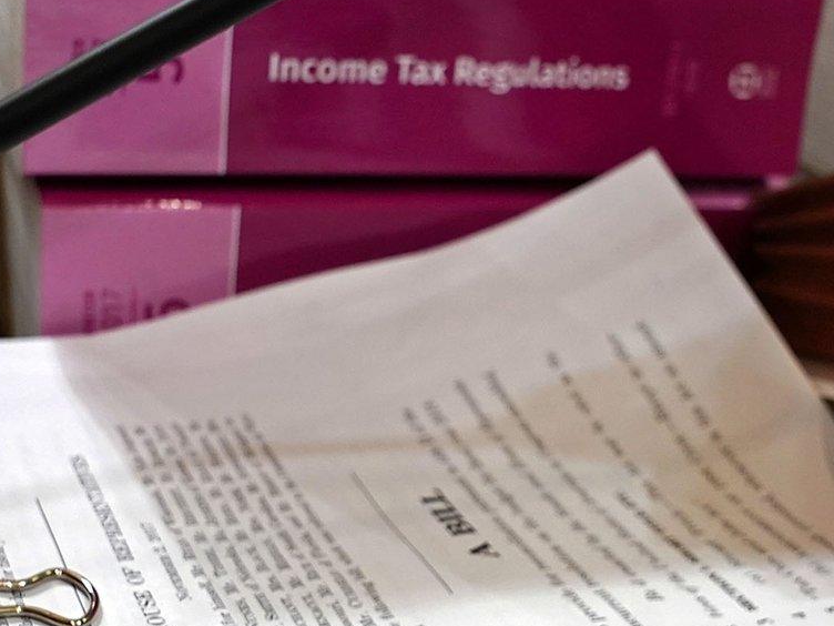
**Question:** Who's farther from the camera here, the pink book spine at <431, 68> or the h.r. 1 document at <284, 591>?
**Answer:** the pink book spine

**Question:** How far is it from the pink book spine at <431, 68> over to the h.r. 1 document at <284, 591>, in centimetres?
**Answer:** 17.4 centimetres

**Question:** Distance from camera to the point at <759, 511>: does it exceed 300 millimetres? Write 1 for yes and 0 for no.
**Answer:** 1

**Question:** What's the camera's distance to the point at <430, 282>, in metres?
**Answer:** 0.549 metres

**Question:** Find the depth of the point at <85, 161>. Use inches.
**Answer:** 20.4 inches

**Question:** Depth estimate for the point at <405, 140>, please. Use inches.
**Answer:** 21.6 inches

